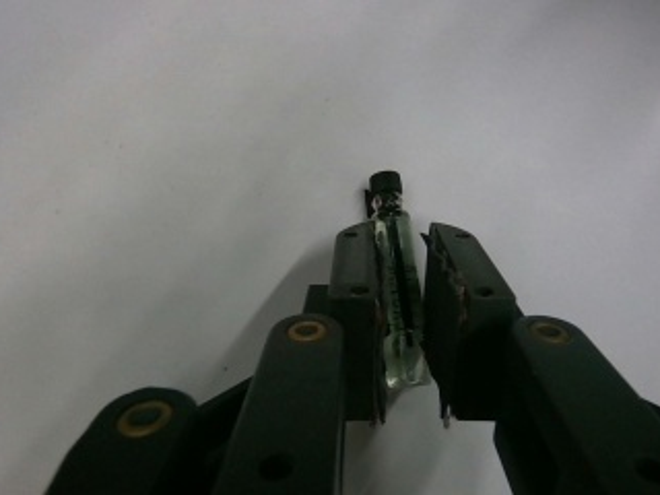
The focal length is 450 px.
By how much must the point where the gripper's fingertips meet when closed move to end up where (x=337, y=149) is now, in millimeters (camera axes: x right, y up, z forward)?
(-15, 34, 8)

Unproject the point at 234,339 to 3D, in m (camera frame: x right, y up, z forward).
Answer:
(-0.022, -0.021, 0.106)

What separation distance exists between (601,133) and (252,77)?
0.10 metres

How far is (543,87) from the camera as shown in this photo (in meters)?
0.13

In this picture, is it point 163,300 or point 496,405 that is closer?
point 496,405

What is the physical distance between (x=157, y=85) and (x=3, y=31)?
43mm

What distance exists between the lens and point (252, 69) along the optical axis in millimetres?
125

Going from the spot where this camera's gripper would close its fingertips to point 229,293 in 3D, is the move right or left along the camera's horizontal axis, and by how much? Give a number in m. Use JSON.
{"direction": "left", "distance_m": 0.041}

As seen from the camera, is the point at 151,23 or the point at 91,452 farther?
the point at 151,23

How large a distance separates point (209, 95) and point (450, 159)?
0.222 feet

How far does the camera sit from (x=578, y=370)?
0.06m

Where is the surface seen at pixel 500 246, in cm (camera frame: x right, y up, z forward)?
(4.5, 0.0, 11.5)

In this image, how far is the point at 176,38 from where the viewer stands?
12.7 centimetres

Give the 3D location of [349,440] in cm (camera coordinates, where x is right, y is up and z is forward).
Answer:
(0.5, -4.3, 10.0)

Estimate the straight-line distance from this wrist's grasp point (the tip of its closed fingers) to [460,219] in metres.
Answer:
0.02

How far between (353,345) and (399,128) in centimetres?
7.2

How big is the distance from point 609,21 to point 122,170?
6.03 inches

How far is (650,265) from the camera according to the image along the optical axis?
11.6 centimetres

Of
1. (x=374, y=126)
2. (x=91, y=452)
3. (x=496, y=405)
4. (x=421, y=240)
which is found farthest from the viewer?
(x=374, y=126)

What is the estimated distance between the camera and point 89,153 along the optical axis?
0.381 ft

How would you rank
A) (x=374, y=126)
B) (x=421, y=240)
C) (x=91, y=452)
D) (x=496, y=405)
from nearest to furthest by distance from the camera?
(x=91, y=452), (x=496, y=405), (x=421, y=240), (x=374, y=126)

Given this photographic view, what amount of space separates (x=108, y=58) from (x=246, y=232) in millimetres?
62

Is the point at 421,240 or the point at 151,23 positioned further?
the point at 151,23

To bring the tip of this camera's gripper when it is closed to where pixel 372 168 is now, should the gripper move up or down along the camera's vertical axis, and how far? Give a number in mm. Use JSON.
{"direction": "up", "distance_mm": 29}

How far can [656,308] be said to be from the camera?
0.11 m

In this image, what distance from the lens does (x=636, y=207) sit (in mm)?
121

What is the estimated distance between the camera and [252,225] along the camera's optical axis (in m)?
0.11
